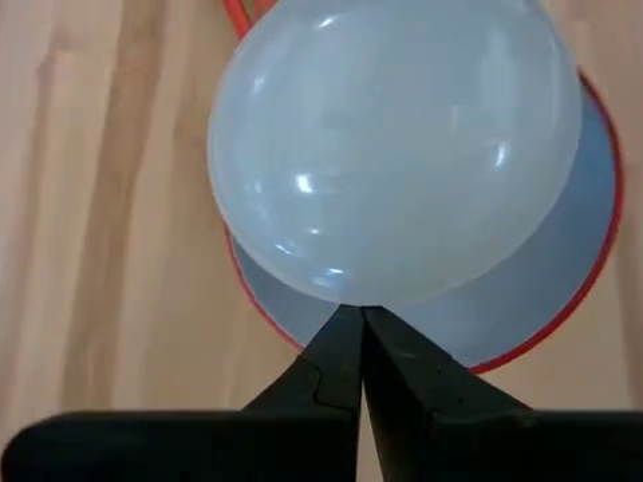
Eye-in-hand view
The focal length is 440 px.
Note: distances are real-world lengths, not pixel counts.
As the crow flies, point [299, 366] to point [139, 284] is 21.2 cm.
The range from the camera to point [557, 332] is 25.2 cm.
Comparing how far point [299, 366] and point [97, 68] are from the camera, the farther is point [97, 68].
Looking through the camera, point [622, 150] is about 28.0 cm away.
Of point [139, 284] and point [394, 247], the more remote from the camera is point [139, 284].
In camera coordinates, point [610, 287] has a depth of 25.9 cm.
